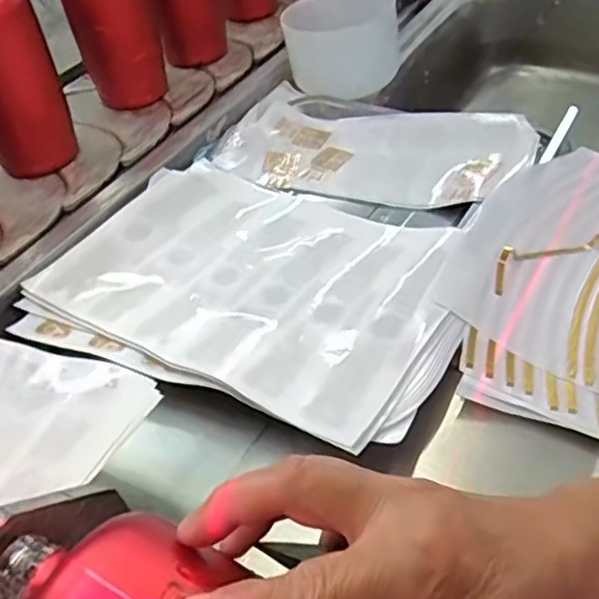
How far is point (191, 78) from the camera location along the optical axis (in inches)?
30.57

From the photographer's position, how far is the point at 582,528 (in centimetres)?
24.6

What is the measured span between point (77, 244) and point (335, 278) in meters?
0.215

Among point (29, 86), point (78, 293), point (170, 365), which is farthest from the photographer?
point (29, 86)

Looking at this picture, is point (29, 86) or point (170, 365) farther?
point (29, 86)

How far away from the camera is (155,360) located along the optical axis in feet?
1.507

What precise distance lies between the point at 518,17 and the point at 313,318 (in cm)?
74.4

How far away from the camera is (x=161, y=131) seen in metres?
0.683

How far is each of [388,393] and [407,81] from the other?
56.9 centimetres

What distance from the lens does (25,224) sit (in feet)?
1.948

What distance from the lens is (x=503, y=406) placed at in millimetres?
414

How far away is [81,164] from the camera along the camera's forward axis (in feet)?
2.183

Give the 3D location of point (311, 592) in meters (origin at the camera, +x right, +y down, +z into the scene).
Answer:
(0.004, 0.094, 0.218)

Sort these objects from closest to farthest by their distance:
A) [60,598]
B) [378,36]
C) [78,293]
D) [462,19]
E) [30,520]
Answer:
[60,598] < [30,520] < [78,293] < [378,36] < [462,19]

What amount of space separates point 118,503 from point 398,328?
0.210 meters

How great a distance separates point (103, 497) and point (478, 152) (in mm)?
455

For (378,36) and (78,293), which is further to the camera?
(378,36)

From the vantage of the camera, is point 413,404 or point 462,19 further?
point 462,19

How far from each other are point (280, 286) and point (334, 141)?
0.224 m

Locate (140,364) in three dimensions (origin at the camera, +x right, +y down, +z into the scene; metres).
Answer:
(-0.107, 0.043, 0.461)

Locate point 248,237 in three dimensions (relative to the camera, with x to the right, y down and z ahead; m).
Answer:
(-0.043, -0.053, 0.565)

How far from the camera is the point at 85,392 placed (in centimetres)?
38.7

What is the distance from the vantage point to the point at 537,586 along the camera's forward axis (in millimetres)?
219
